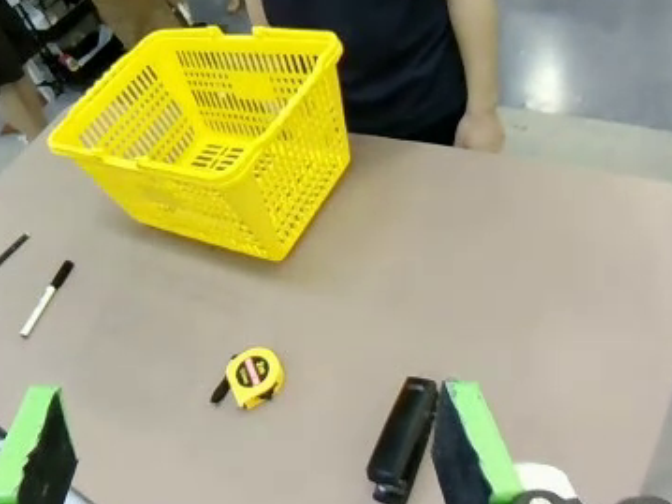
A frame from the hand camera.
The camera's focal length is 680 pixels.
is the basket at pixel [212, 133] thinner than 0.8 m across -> yes
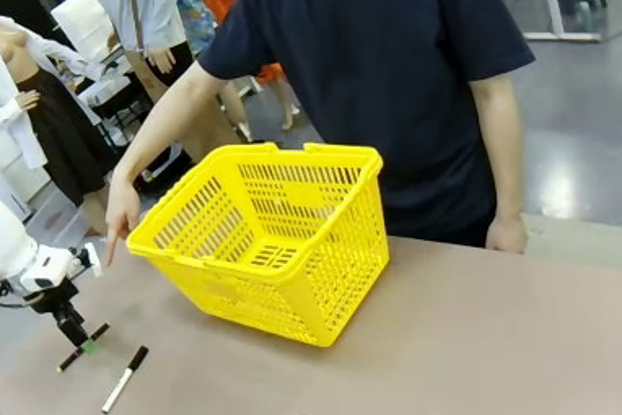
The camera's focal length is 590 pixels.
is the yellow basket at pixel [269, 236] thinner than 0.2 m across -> no
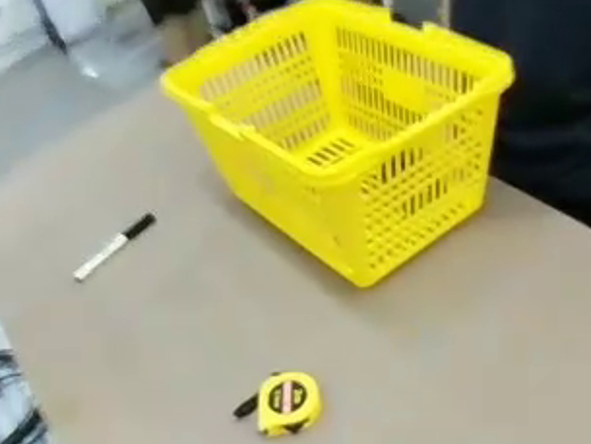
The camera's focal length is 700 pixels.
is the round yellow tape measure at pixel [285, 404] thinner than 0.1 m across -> yes
